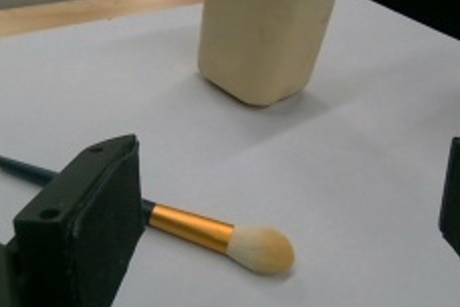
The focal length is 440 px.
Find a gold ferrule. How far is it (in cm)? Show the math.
Pixel: (192, 227)
Edge pixels: (151, 214), (229, 240)
Size in the image = √((229 − 151)² + (240 − 214)²) = 82 px
Real size ≈ 4.6 cm
Distance = focal length × real size / size in the image = 440 × 4.6 / 82 = 24.7 cm
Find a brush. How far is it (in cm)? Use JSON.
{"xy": [255, 245], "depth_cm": 23.4}
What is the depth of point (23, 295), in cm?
6.7
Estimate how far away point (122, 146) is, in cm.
9.2
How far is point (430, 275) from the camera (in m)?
0.262
